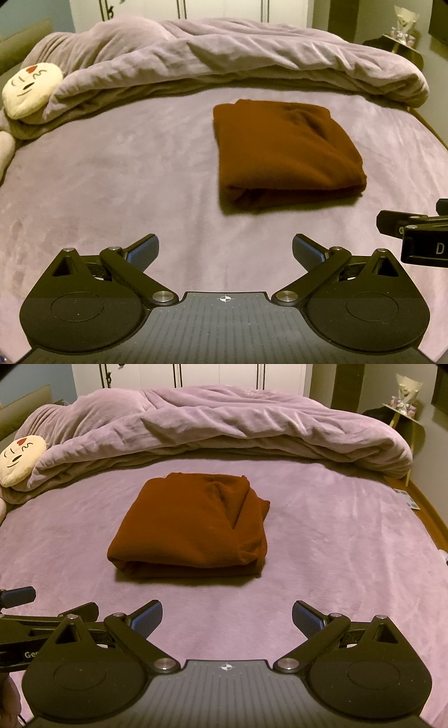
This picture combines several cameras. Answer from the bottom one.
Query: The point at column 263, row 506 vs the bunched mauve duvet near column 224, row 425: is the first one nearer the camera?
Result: Yep.
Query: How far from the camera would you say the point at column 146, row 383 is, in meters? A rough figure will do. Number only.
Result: 1.52
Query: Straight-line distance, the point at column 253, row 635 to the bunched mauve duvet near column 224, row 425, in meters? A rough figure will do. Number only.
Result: 0.53
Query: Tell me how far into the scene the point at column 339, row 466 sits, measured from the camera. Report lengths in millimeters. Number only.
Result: 534
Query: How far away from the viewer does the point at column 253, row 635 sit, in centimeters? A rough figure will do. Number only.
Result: 25
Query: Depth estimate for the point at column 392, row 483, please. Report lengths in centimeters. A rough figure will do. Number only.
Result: 51
